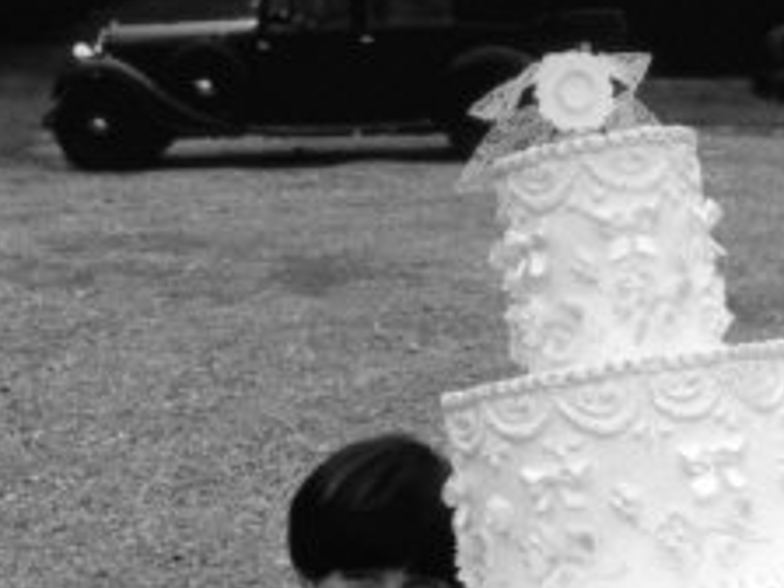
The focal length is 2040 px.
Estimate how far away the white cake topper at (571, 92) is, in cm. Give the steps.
Edge pixels: (475, 101), (635, 101)
Physical span ≈ 18.9 cm
Span in pixels = 635 − 475 = 160 px
Depth = focal length × physical span ÷ span in pixels = 2040 × 18.9 ÷ 160 = 241.0 cm
